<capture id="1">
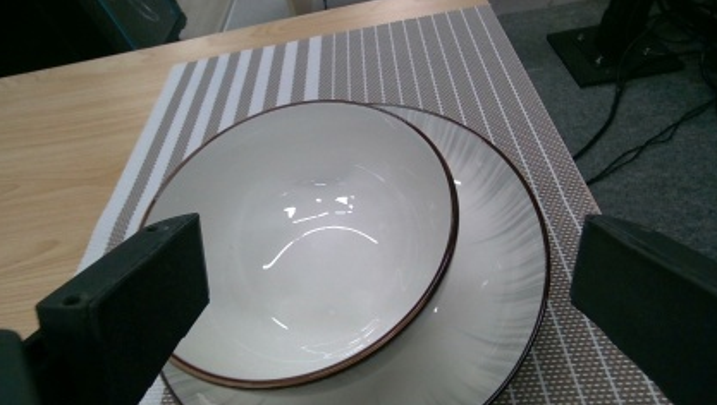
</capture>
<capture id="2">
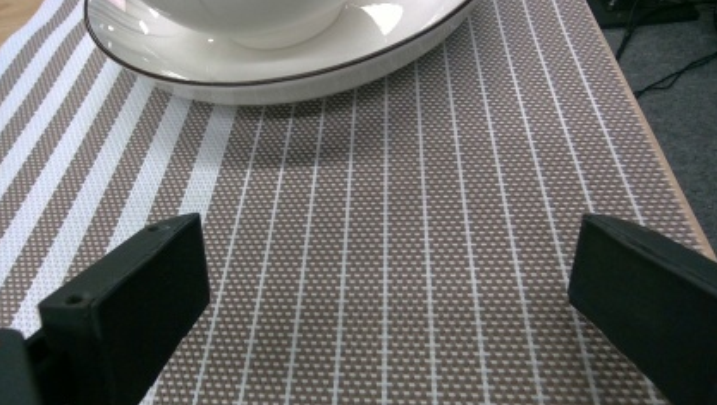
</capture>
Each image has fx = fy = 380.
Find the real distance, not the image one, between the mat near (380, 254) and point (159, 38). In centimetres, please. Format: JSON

{"value_cm": 15.1}

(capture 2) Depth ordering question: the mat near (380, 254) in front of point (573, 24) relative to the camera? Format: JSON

{"value": true}

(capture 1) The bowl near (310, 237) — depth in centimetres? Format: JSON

{"value_cm": 19.8}

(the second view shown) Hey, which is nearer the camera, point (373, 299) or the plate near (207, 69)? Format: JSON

{"value": "point (373, 299)"}

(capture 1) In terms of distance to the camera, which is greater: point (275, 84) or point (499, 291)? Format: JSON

{"value": "point (275, 84)"}

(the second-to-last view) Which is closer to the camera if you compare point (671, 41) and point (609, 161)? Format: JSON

{"value": "point (609, 161)"}

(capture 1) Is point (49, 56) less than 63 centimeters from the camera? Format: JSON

{"value": false}

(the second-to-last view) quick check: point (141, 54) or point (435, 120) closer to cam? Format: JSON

{"value": "point (435, 120)"}

